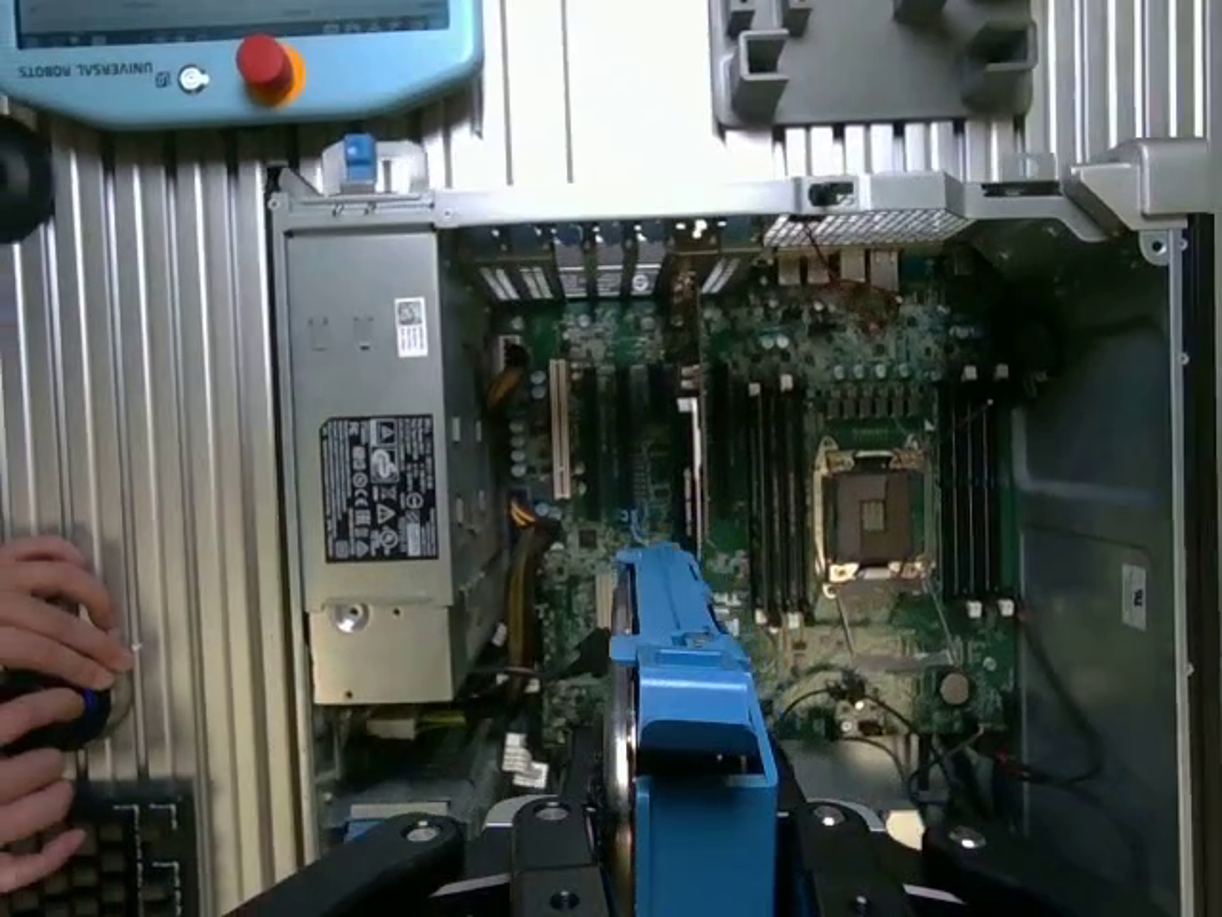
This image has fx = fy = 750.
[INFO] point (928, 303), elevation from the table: 0.018m.
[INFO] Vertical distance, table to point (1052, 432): 0.058m.
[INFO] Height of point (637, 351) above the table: 0.018m.
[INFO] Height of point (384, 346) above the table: 0.169m.
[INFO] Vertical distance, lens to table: 0.499m.
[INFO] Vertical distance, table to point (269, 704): 0.000m.
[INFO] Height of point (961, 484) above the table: 0.020m.
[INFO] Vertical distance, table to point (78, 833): 0.050m.
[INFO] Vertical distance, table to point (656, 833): 0.402m.
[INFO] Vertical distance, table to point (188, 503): 0.000m.
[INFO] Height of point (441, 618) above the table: 0.167m.
